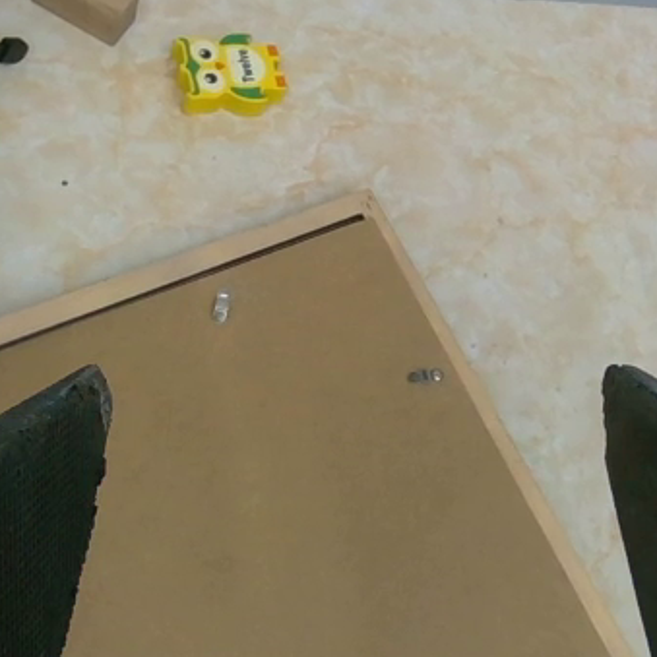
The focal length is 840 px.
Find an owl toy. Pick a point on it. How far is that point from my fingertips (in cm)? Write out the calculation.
Where the fingertips would meet: pixel (356, 388), depth ≈ 14.9 cm
Owl toy: pixel (231, 76), depth ≈ 54.7 cm
Forward = object depth − fingertip depth = 54.7 − 14.9 = 39.8 cm
Right of the fingertips ≈ -8.2 cm
Down from the fingertips ≈ -15.2 cm
Straight-line distance = √(forward² + right² + down²) = √(39.8² + (-8.2)² + (-15.2)²) = 43.4 cm
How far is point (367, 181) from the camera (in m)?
0.574
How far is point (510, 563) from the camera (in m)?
0.488
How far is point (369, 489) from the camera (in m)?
0.477
